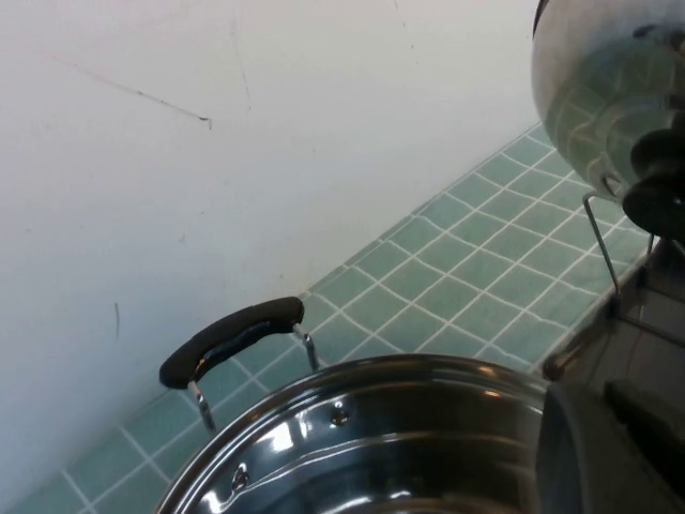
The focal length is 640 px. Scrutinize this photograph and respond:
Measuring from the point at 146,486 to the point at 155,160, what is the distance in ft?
0.802

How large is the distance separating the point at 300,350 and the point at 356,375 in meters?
0.228

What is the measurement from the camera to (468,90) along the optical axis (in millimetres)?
720

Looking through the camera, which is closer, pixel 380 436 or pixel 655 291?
pixel 380 436

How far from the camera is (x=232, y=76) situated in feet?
1.611

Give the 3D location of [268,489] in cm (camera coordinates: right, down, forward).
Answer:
(-3.9, 12.5, 36.2)

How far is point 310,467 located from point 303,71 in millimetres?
323

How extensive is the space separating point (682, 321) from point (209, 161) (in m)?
0.413

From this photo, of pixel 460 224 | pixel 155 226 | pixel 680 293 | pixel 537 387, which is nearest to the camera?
pixel 537 387

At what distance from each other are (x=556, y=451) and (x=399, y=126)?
58.2 centimetres

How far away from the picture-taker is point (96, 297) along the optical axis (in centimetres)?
48.3

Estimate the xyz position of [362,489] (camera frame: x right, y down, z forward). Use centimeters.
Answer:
(1.4, 13.5, 38.9)

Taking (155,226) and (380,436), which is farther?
(155,226)

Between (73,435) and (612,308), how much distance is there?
466 mm

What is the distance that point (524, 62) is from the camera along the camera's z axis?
0.782 m

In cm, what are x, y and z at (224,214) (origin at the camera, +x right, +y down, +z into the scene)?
(-9.5, -4.3, 53.9)

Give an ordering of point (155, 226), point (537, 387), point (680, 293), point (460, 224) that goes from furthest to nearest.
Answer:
point (460, 224) > point (680, 293) > point (155, 226) > point (537, 387)

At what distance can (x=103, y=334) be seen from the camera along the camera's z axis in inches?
19.72

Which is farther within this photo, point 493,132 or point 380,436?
point 493,132

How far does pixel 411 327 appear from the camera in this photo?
0.595 metres

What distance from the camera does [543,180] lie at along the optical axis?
76.9cm

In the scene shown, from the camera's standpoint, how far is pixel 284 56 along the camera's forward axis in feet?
1.698

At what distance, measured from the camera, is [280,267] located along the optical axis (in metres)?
0.613
